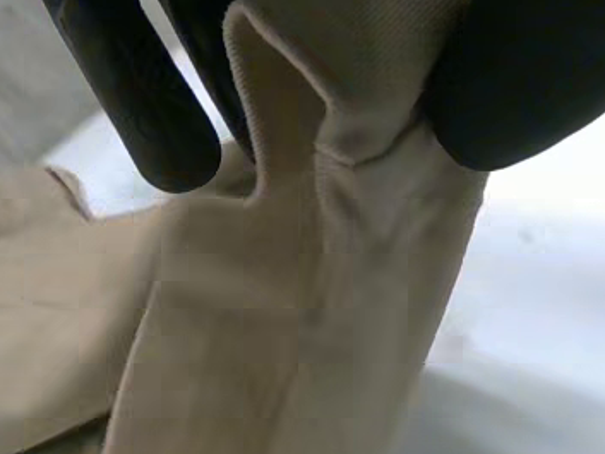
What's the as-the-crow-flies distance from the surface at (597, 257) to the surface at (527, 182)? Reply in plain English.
Estimated: 65 mm.

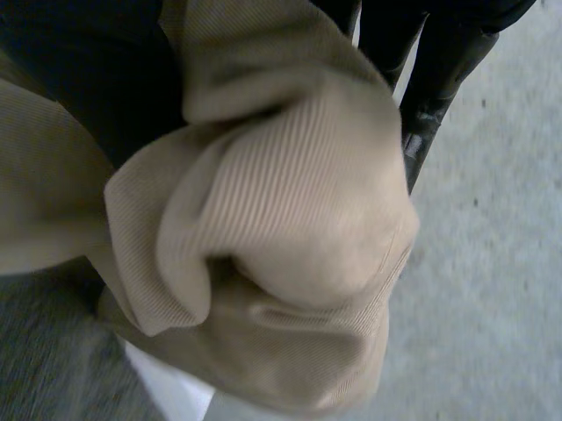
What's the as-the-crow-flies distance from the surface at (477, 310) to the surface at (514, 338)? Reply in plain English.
Estimated: 68 mm.

